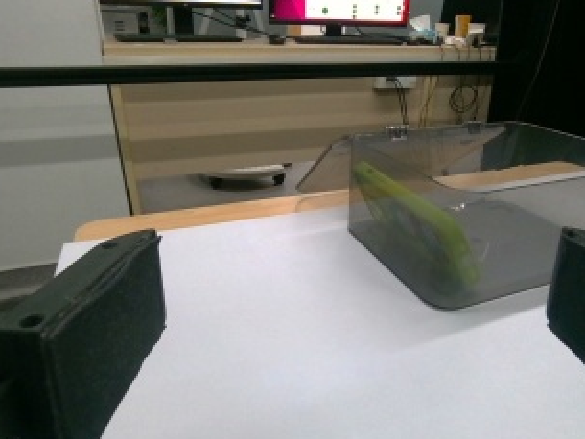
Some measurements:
What is the depth separation between the surface at (503, 25) and the surface at (451, 46), the farther of the two (feet)? 0.9 feet
What distance is the surface at (480, 321) from the camera at (feet)? 1.0 feet
how far the surface at (451, 46) from the surface at (480, 321)
Measure in feet. 5.3 feet
I'd like to know the distance between the surface at (503, 25) and the surface at (359, 422). Measure in feet. 5.0 feet
The surface at (447, 23) from the surface at (561, 43), distance (feet)? 3.0 feet
